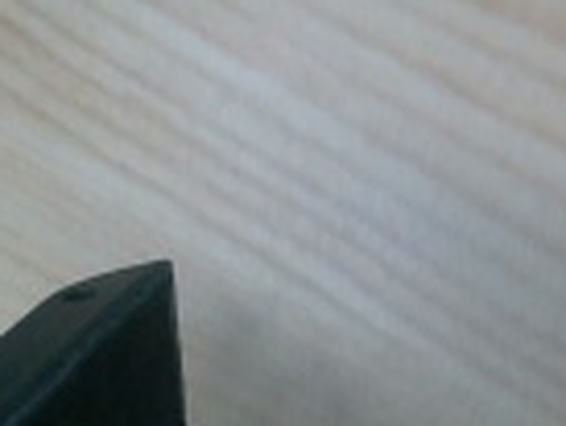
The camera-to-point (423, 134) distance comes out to 5 inches.
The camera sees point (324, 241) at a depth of 5 inches.
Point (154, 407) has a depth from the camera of 4 inches.
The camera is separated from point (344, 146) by 5 inches.
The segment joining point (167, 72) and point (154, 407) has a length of 3 inches.
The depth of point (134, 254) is 5 inches.
